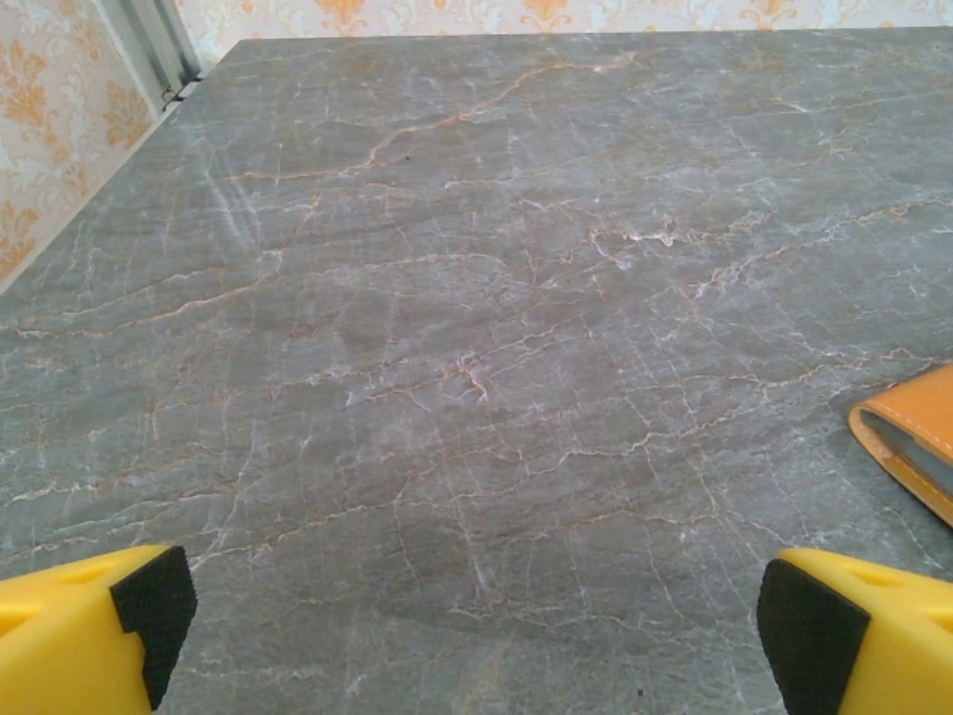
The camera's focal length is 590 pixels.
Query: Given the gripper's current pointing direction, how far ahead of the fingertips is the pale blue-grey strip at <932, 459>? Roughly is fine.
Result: 8 centimetres
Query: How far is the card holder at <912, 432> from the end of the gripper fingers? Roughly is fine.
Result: 15 centimetres
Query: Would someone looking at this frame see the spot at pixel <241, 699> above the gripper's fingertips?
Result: no
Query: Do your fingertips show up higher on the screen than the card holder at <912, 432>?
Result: no
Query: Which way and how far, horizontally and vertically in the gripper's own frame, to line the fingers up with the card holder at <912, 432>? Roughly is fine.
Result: right 13 centimetres, down 2 centimetres
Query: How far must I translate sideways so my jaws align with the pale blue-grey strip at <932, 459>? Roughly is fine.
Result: right 14 centimetres
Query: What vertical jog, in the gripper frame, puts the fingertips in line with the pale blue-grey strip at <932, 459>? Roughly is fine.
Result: down 3 centimetres
